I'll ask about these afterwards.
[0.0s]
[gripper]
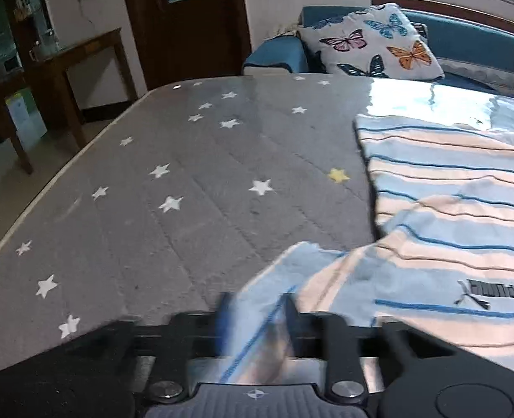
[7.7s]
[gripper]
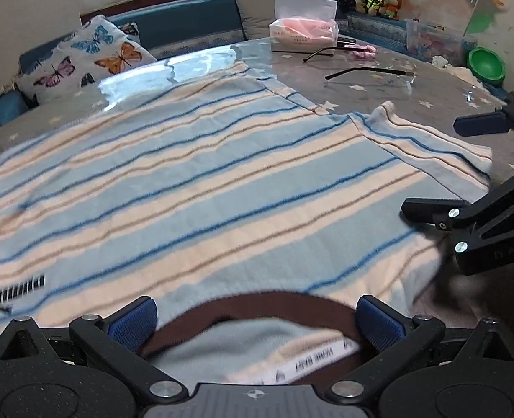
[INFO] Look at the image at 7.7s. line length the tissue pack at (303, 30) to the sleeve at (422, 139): 1.2 feet.
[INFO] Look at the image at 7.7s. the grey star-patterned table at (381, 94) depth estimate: 1.2 feet.
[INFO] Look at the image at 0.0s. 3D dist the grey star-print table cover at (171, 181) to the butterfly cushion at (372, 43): 4.6 feet.
